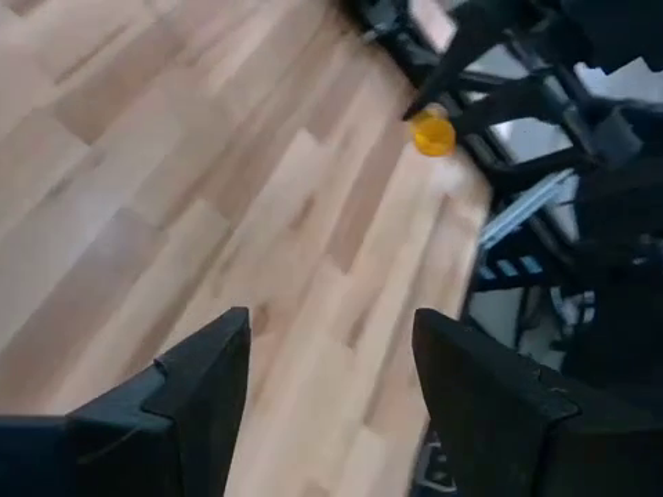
Any idea how far pixel x=203, y=90 is from pixel x=420, y=164? (in meters)

0.31 m

Which lies at a shorter distance from the camera: pixel x=174, y=170 or pixel x=381, y=286?

pixel x=174, y=170

Camera-to-pixel x=325, y=370 range? (in meters)

0.44 m

